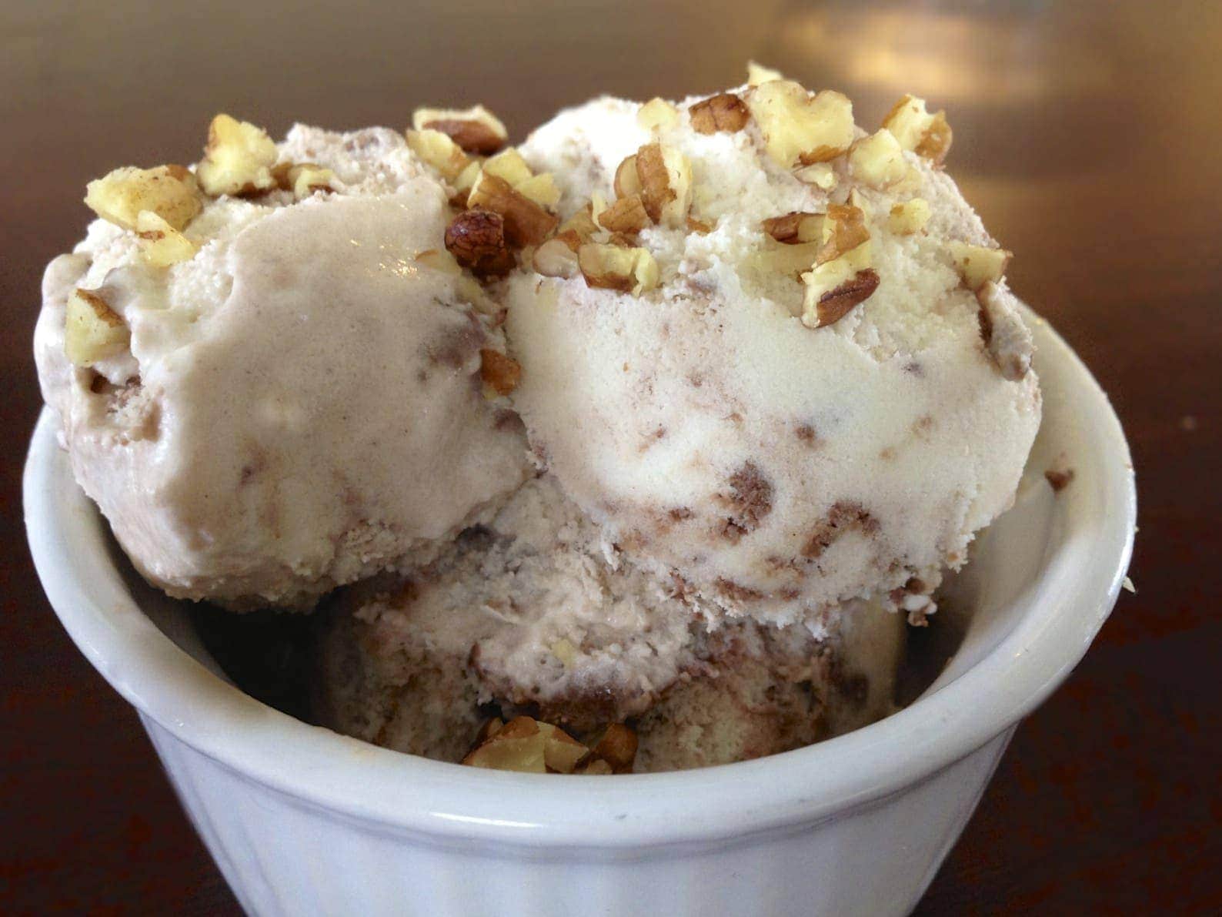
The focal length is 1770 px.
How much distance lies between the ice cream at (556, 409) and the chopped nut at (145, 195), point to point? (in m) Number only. 0.039
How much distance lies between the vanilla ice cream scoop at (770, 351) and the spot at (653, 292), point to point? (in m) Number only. 0.011
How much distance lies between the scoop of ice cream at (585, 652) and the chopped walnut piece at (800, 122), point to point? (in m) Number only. 0.049
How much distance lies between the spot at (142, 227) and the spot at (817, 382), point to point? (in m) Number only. 0.057
